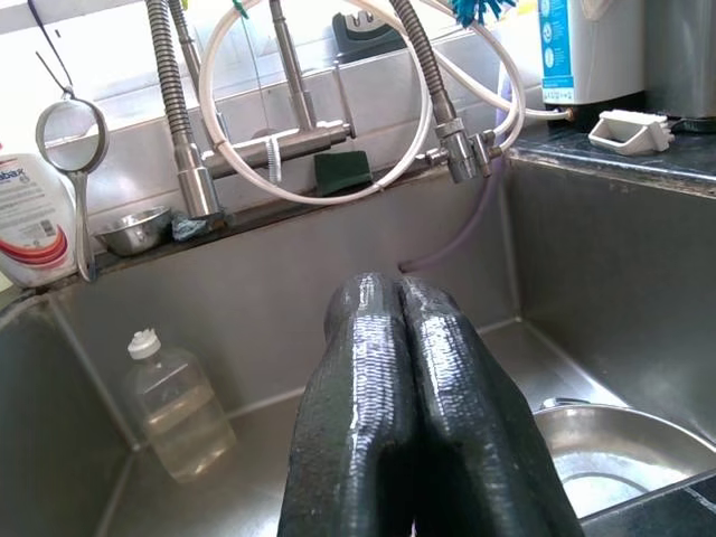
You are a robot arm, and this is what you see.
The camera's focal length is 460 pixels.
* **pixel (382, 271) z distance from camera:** 541 mm.
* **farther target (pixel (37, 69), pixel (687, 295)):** Pixel (37, 69).
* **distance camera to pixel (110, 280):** 485 mm.
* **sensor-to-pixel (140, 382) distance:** 445 mm.
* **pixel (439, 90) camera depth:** 377 mm.
